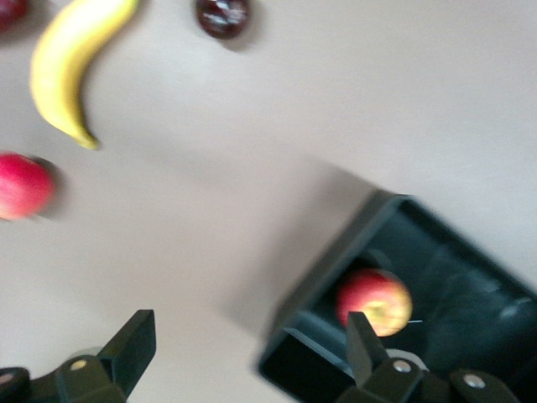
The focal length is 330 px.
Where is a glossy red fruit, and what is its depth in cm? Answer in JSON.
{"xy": [222, 18], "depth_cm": 32.0}
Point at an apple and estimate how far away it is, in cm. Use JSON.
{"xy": [27, 186], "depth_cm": 38.0}
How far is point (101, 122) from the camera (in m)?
0.405
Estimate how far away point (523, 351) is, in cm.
41.1
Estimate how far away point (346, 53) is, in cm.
35.8
